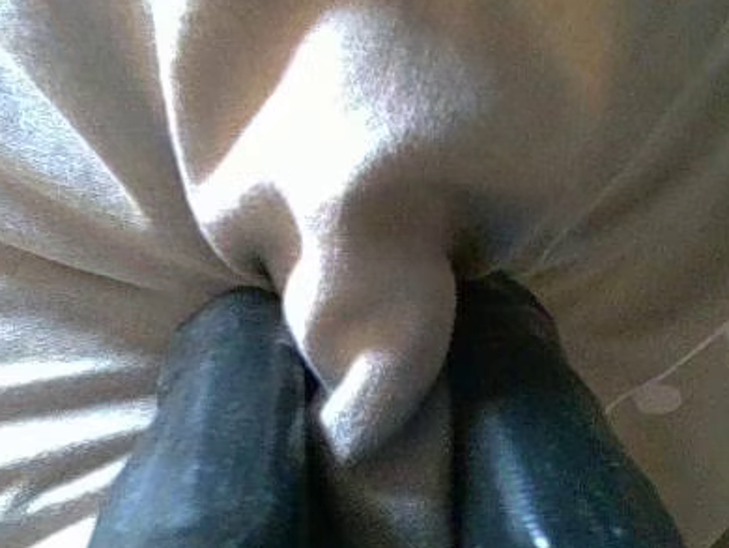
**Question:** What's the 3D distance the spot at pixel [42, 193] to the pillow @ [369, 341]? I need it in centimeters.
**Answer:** 4.3

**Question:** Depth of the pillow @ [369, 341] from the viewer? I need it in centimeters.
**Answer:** 6.0

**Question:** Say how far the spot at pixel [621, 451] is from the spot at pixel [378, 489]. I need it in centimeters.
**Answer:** 2.0

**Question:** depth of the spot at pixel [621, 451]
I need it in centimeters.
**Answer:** 6.0

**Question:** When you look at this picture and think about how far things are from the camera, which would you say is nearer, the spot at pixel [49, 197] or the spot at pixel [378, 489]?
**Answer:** spot at pixel [378, 489]

